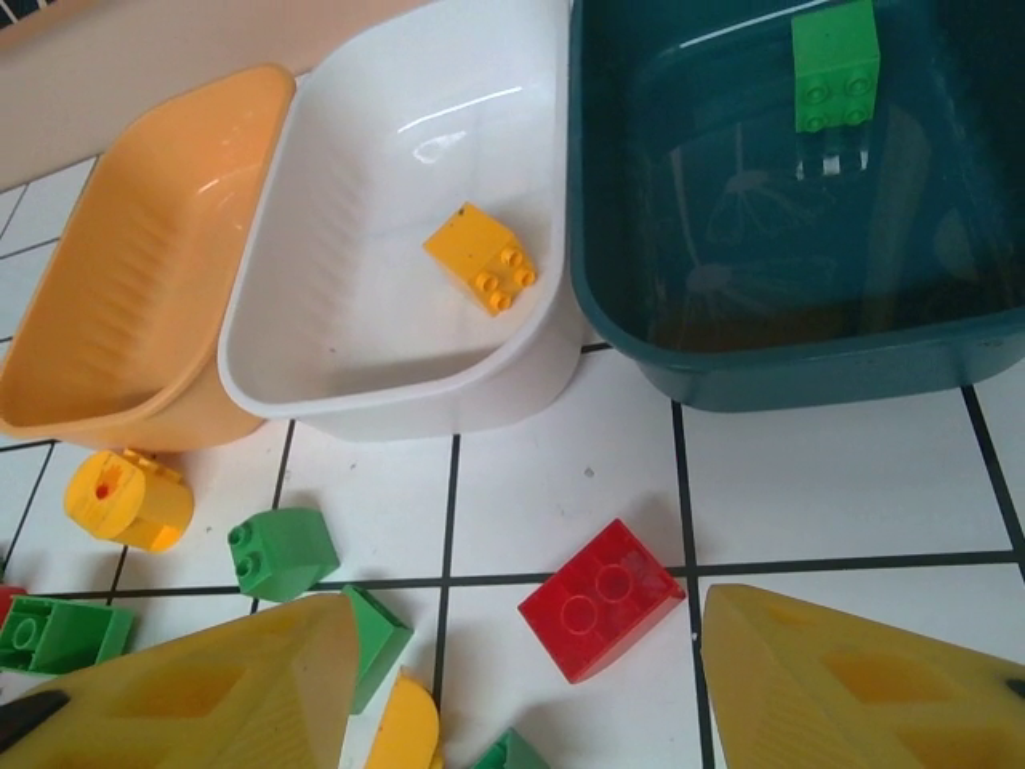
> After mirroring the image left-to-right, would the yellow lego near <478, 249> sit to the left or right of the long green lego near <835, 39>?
right
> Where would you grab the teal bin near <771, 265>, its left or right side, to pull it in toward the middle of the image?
left
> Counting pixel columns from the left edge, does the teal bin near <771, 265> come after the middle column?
yes
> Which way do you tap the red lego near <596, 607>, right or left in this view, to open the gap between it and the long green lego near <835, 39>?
left
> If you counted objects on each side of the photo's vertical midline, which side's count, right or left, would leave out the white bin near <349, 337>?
right
